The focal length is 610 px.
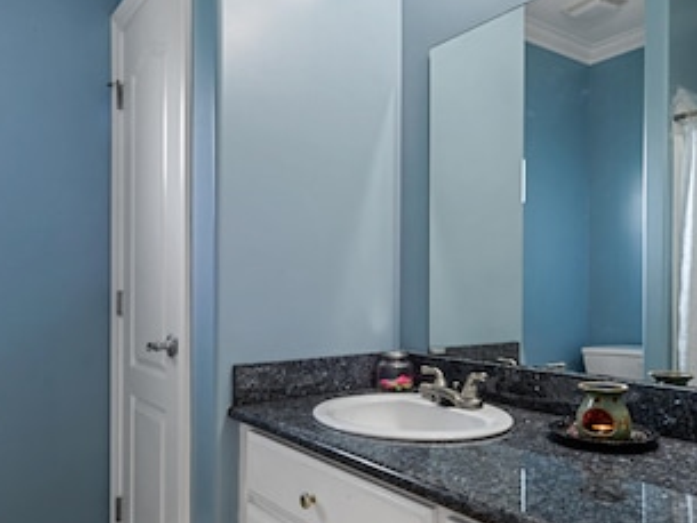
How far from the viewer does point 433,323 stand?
1776 millimetres

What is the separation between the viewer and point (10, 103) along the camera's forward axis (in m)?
2.24

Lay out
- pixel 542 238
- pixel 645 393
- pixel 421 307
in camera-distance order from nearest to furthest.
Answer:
pixel 645 393
pixel 542 238
pixel 421 307

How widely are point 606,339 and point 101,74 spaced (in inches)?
81.3

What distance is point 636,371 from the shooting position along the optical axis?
1284 mm

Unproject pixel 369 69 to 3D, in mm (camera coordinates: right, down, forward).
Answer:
(69, -568, 1900)

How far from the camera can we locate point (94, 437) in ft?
7.68

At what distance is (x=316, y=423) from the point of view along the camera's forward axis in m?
1.33

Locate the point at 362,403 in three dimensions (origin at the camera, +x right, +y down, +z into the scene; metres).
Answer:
(0.04, 0.37, 1.53)

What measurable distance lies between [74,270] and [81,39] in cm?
86

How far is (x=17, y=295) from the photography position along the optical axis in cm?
221

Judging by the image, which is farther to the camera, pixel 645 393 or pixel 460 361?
pixel 460 361

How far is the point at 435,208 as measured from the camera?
1811 millimetres

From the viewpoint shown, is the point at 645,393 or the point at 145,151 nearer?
the point at 645,393

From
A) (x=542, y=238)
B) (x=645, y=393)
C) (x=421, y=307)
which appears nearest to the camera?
(x=645, y=393)

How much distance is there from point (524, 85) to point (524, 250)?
428 mm

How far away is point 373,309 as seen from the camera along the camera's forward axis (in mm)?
1847

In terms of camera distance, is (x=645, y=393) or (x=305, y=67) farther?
(x=305, y=67)

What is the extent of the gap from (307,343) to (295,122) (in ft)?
2.01

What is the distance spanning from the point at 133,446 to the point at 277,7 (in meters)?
1.53

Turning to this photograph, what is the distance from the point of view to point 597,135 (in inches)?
55.8

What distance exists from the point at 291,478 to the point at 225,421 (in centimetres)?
32

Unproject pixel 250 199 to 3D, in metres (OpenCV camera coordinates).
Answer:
(-0.25, -0.15, 1.62)
